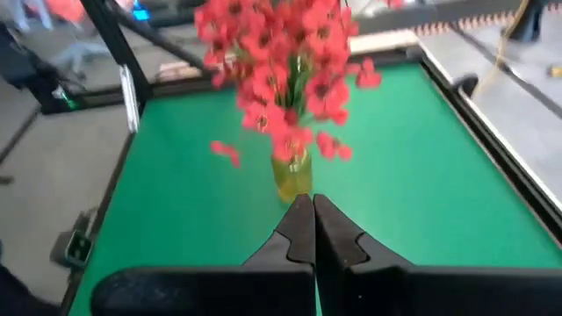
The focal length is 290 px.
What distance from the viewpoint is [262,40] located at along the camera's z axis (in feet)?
0.741

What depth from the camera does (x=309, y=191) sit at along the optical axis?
1.623ft

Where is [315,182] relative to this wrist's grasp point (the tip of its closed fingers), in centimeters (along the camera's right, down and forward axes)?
(4.6, 2.1, 41.7)

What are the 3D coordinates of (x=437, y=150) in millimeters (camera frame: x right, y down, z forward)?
(294, -19, 545)

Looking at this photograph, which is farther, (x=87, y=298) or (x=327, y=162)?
(x=327, y=162)

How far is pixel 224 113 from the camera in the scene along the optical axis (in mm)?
690

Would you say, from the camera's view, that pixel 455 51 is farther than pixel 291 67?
Yes

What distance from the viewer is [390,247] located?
431mm

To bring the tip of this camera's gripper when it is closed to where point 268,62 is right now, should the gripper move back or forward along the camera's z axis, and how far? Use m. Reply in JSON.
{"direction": "forward", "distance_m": 0.122}

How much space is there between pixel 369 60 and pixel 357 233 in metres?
0.769

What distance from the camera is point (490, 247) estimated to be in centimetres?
41.4

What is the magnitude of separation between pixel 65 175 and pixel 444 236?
85.77 inches

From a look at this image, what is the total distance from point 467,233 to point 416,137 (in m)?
0.213

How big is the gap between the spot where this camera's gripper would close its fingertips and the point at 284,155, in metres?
0.149

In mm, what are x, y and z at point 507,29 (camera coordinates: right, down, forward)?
(1954, -1150, 2466)

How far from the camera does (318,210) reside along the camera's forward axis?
90 mm

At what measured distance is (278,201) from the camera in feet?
1.661

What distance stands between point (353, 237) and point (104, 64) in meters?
3.469

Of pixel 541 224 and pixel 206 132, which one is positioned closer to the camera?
pixel 541 224

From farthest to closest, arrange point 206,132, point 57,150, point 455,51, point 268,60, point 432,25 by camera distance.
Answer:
point 432,25, point 455,51, point 57,150, point 206,132, point 268,60

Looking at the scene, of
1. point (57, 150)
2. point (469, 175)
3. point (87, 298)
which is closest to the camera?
point (87, 298)

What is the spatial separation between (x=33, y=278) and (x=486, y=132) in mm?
1905

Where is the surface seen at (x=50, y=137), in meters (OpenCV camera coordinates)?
(-1.766, -0.174, 2.116)

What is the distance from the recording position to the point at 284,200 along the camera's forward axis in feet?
1.654

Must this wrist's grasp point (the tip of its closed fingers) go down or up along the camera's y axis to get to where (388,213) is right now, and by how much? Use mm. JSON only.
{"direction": "down", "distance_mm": 69}

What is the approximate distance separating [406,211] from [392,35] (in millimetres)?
607

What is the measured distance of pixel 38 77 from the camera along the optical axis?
701 mm
